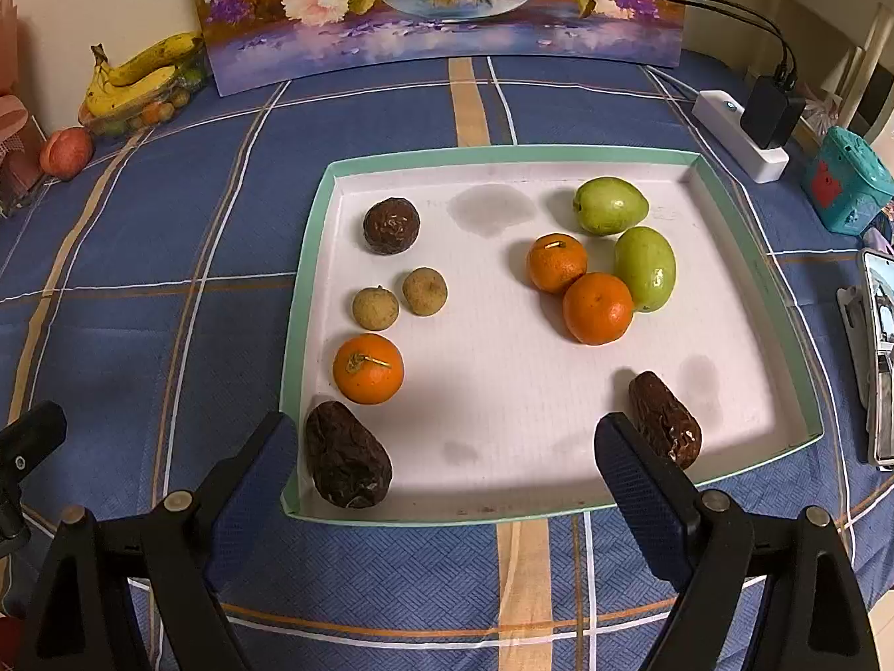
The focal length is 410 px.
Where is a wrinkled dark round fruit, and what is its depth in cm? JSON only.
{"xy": [392, 226], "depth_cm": 24.0}
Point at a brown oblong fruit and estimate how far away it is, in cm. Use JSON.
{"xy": [664, 420], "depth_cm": 17.0}
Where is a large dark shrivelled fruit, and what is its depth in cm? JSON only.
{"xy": [346, 454], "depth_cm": 17.0}
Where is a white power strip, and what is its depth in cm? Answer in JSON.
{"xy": [741, 134], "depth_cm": 29.0}
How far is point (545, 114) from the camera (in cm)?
33.2
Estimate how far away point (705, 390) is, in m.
0.199
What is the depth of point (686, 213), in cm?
26.9
